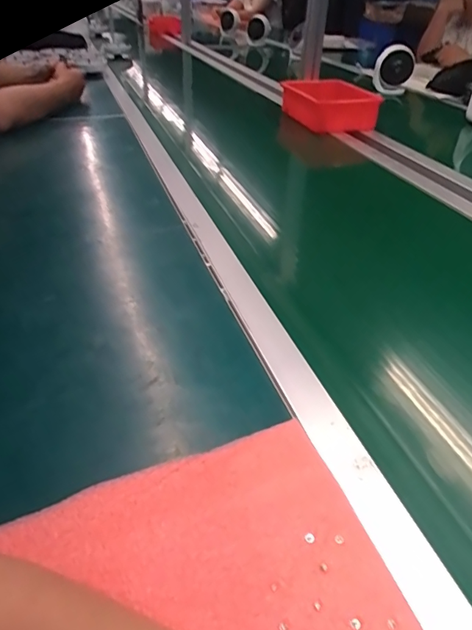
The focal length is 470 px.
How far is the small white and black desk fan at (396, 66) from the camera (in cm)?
150.5
